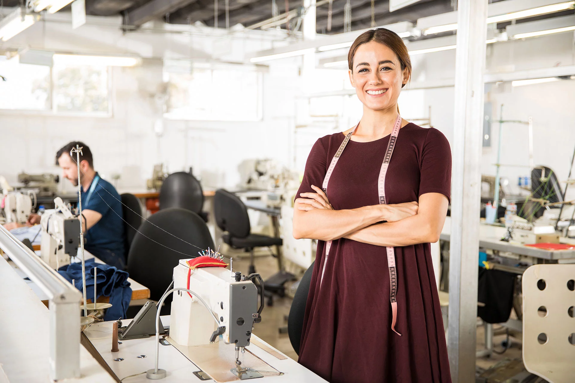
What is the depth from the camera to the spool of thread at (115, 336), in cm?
139.1
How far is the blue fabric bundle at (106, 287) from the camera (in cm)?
199.9
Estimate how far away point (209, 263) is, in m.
1.436
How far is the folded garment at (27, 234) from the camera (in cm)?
299.8
